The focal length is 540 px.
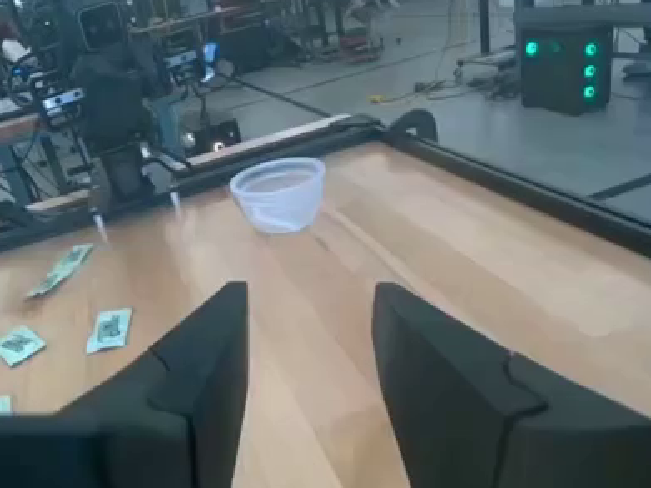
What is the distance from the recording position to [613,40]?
10.294ft

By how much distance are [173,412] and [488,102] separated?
13.203 feet

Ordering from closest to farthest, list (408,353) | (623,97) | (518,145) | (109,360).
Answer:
(408,353) → (109,360) → (518,145) → (623,97)

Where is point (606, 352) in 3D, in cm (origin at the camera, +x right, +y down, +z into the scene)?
(17.3, 6.7, 35.9)

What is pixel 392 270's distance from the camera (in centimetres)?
48.6

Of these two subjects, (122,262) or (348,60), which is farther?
(348,60)

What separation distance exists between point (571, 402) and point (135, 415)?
51 mm

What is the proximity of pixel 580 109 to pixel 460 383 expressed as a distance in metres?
3.565

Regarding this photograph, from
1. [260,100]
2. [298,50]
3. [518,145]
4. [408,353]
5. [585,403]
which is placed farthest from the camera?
[298,50]

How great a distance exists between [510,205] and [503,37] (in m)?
3.835

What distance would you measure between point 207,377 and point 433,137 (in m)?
0.774

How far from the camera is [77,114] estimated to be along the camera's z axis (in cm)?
52.6

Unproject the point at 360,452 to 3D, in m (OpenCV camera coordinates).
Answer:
(0.019, 0.118, 0.313)

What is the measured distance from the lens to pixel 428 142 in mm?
745

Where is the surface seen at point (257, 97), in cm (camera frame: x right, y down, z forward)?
(-52.6, -111.4, 405.9)

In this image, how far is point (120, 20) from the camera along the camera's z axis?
0.540 metres

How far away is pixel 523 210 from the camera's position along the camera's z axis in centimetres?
54.8

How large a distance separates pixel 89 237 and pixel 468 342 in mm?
671

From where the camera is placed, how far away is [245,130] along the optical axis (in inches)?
133.06

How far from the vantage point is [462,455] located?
76 mm

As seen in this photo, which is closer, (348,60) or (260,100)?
(260,100)

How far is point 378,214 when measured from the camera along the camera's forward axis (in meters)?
0.598

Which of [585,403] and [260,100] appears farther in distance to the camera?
[260,100]
